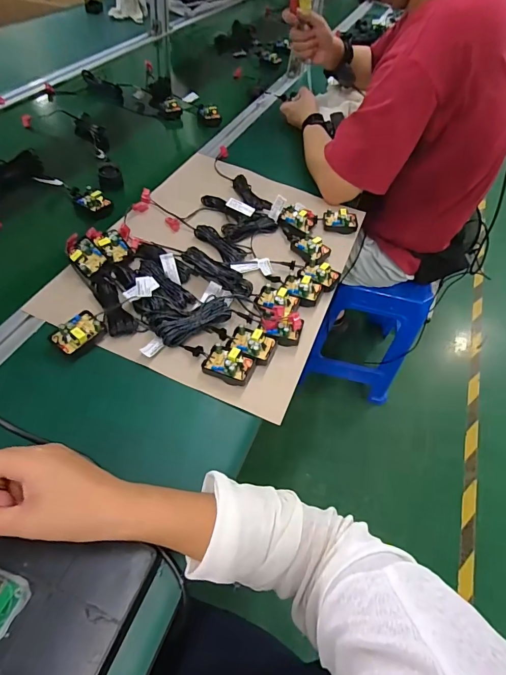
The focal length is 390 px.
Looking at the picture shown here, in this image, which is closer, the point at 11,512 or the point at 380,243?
the point at 11,512

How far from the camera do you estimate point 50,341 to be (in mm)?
470

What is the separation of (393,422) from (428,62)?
1174 millimetres

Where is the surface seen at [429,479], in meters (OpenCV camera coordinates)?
(0.607, 0.488, 1.354)

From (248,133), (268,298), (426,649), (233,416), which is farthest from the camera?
(248,133)

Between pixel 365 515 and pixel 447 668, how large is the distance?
41.39 inches

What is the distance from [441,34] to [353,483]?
1078 millimetres

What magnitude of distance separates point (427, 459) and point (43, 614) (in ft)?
4.441

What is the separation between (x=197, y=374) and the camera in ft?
1.585

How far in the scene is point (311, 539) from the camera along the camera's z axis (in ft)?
1.136

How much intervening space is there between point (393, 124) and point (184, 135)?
542 millimetres

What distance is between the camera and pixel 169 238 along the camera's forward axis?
0.642m

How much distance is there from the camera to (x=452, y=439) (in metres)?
1.409

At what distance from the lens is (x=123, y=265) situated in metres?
0.562

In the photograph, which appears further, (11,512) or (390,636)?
(11,512)

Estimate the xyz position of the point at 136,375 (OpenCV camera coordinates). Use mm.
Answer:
(-142, 46, 478)

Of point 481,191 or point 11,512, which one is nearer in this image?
point 11,512

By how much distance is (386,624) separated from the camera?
0.235m

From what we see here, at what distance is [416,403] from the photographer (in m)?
1.500

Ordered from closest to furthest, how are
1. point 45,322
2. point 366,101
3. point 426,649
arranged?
point 426,649
point 45,322
point 366,101

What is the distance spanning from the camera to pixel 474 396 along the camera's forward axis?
152.3cm

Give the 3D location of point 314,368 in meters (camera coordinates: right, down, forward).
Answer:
(0.203, 0.101, 1.292)

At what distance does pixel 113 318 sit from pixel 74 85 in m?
0.795
